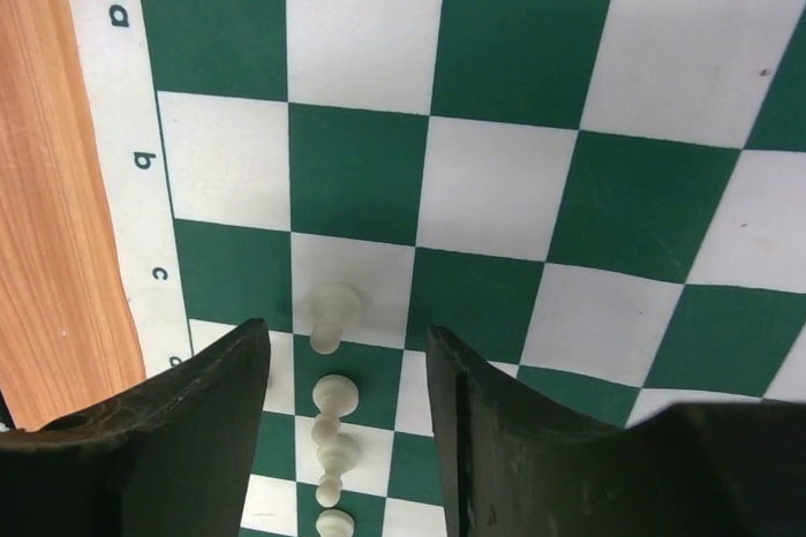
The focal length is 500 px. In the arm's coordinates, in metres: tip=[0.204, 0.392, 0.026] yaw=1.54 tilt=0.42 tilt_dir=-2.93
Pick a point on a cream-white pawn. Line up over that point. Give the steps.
Cream-white pawn: at (334, 391)
Spot straight below the gripper: (348, 322)
Error right in the picture ~ -0.006 m
Error up in the picture ~ -0.028 m
Picture right, in the arm's axes = (cos(yaw), sin(yaw)) = (cos(1.54), sin(1.54)) = (0.031, 1.000)
Picture up, in the arm's axes = (-sin(yaw), cos(yaw)) = (-1.000, 0.031)
Move = error right * picture right + error up * picture up = -0.006 * (0.031, 1.000) + (-0.028) * (-1.000, 0.031) = (0.028, -0.007) m
Target = tip + move = (0.204, 0.392) + (0.028, -0.007) = (0.232, 0.385) m
Length of the move = sqrt(0.028**2 + (-0.007)**2) = 0.029 m
Lined up before the move (within 0.02 m)? 0.029 >= 0.02, so no
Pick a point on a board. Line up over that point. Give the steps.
Board: at (562, 171)
Spot straight below the gripper: (348, 322)
Error right in the picture ~ 0.057 m
Error up in the picture ~ 0.049 m
Picture right, in the arm's axes = (cos(yaw), sin(yaw)) = (cos(1.54), sin(1.54)) = (0.031, 1.000)
Picture up, in the arm's axes = (-sin(yaw), cos(yaw)) = (-1.000, 0.031)
Move = error right * picture right + error up * picture up = 0.057 * (0.031, 1.000) + 0.049 * (-1.000, 0.031) = (-0.047, 0.059) m
Target = tip + move = (0.204, 0.392) + (-0.047, 0.059) = (0.157, 0.451) m
Length of the move = sqrt((-0.047)**2 + 0.059**2) = 0.075 m
Lined up before the move (within 0.02 m)? 0.075 >= 0.02, so no
